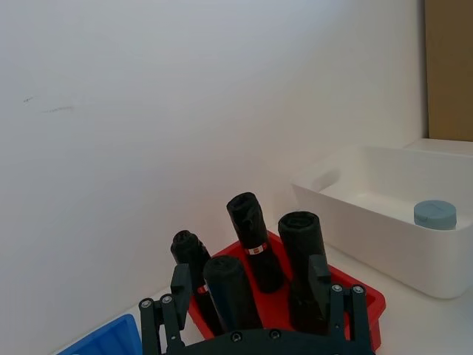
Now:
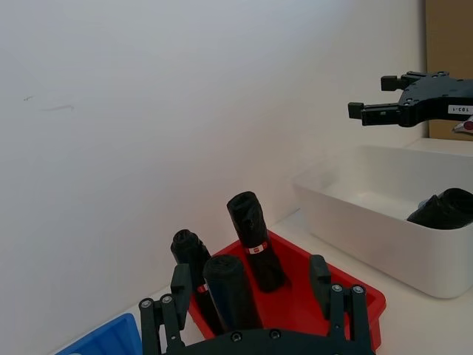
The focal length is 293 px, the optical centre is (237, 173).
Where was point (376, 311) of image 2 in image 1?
[376, 312]
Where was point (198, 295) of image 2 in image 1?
[198, 296]
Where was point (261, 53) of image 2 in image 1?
[260, 54]
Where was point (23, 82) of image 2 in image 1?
[23, 83]
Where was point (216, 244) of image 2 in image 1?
[216, 245]
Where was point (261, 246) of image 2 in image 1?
[261, 247]
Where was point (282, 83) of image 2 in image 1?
[282, 83]
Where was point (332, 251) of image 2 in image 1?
[332, 252]
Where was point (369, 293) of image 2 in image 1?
[369, 293]
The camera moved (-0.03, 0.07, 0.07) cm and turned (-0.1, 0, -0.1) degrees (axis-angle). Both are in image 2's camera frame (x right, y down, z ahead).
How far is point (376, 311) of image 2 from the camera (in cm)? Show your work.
Same point in image 1: (376, 312)
Lens distortion: small
Corrected for the turn = (376, 312) rotated by (0.1, 0, 0.1) degrees = (376, 312)
Parallax in y = 312 - 311 = 1 px, too small to triangulate
Estimated depth ≈ 29.6 cm
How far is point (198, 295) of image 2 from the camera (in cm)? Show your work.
Same point in image 1: (198, 296)
Lens distortion: small
Corrected for the turn = (198, 296) rotated by (0.1, 0, 0.1) degrees = (198, 295)
Parallax in x = 198 - 198 = 0 px, too small to triangulate
Estimated depth ≈ 37.3 cm
